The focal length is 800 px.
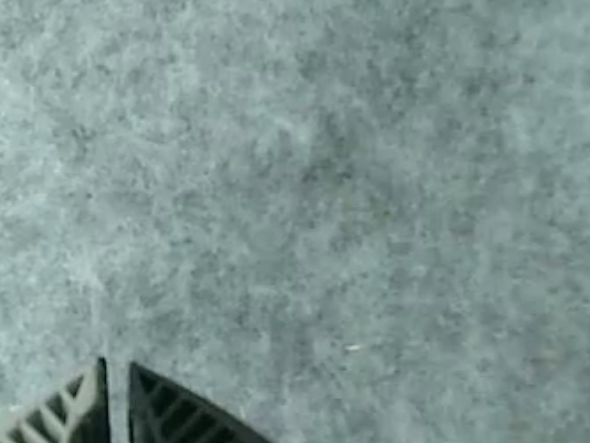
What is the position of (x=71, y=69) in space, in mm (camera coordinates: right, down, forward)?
(-39, -27, 141)

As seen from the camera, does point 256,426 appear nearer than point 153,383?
No

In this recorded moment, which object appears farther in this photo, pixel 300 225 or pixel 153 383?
pixel 300 225

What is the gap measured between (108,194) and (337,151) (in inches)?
1.63

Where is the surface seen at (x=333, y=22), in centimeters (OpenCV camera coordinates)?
(0.7, -3.5, 14.7)

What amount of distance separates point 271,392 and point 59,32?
0.244 ft

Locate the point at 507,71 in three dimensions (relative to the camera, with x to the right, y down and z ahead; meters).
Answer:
(0.037, -0.026, 0.150)

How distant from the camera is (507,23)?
150 mm

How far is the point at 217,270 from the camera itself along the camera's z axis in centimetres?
14.2

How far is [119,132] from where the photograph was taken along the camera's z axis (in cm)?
14.1

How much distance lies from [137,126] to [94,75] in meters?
0.012

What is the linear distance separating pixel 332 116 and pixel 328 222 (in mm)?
19

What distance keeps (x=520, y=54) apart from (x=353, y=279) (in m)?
0.049

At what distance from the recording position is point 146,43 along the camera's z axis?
143 millimetres

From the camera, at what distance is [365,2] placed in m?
0.147

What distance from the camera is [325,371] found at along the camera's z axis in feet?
0.470

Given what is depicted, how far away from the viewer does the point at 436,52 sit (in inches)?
5.84

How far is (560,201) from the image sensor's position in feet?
0.492

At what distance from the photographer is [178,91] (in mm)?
143

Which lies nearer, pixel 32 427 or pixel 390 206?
pixel 32 427

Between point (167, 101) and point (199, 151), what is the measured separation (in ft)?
0.034
